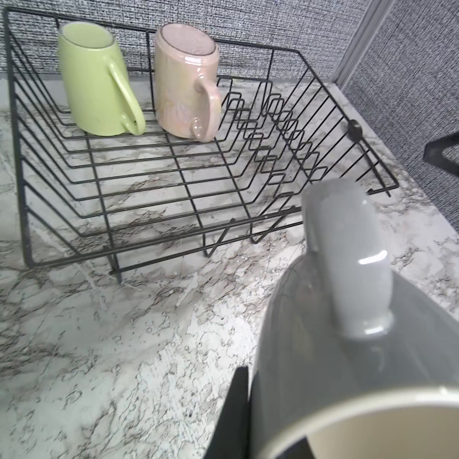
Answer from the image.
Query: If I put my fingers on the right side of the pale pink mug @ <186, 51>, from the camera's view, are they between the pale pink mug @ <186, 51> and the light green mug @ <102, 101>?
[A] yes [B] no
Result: [B]
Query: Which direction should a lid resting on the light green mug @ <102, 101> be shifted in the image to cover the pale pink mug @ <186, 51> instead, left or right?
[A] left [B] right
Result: [B]
